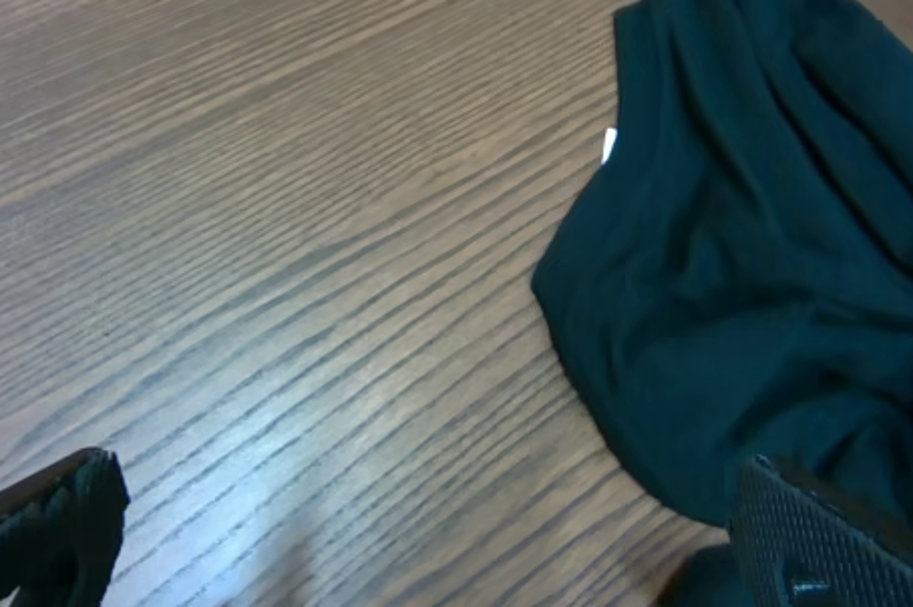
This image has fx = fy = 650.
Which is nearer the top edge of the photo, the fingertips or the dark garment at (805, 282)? The dark garment at (805, 282) is closer to the top edge than the fingertips.
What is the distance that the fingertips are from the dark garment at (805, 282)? Around 24.0 cm, I'd say.
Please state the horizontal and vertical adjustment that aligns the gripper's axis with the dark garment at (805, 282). Move 15.8 cm to the right and 5.6 cm down.
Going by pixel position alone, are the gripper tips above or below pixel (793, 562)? In the shot, the gripper tips are above pixel (793, 562).
